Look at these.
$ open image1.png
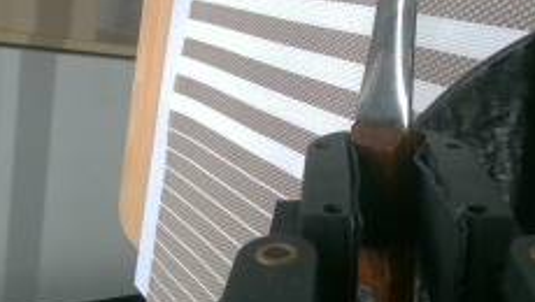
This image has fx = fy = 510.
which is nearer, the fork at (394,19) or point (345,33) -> the fork at (394,19)
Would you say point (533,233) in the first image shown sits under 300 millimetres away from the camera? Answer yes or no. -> yes
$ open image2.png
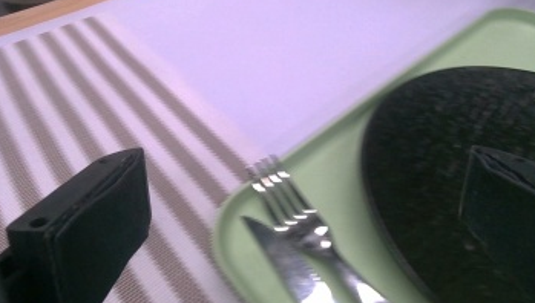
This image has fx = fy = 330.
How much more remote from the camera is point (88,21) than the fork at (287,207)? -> 152 millimetres
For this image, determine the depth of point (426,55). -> 281 millimetres
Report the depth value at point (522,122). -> 231 millimetres
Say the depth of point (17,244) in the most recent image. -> 56 millimetres
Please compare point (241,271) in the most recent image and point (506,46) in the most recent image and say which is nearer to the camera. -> point (241,271) in the most recent image
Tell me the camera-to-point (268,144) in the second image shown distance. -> 233 millimetres
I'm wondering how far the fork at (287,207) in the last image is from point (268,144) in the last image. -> 54 millimetres
